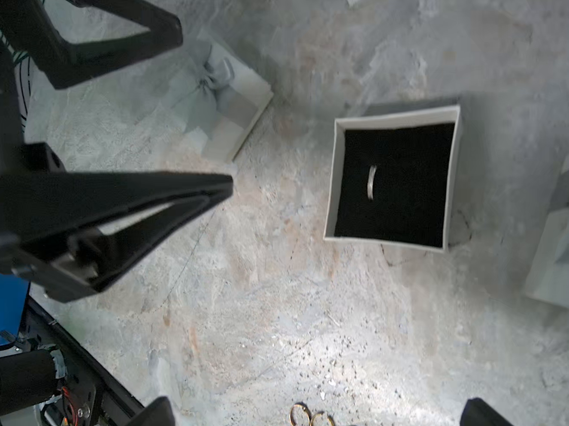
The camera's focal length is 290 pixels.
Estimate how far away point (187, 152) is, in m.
0.296
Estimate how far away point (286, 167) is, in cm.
24.0
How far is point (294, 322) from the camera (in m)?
0.232
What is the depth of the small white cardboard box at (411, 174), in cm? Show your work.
Actual span ≈ 7.8 cm
Opposite edges: (332, 167), (454, 179)
Span in pixels = √((454 − 332)² + (179 − 167)²) = 123 px
Distance = focal length × actual span / span in pixels = 290 × 7.8 / 123 = 18.4 cm
